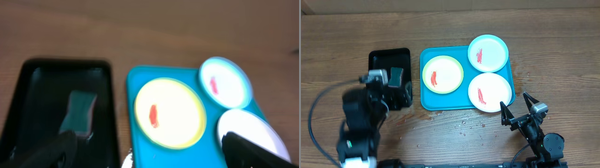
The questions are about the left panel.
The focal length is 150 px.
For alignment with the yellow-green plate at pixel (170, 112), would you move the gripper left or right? Relative to the gripper, the yellow-green plate at pixel (170, 112) is on the right.
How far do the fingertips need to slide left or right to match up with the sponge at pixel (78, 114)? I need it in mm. In the left-right direction, the sponge at pixel (78, 114) is displaced from the claw by 143mm left.
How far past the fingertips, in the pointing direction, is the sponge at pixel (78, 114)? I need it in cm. The along-axis distance from the fingertips to the sponge at pixel (78, 114) works out to 17.5cm.
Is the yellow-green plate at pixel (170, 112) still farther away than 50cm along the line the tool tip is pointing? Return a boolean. false
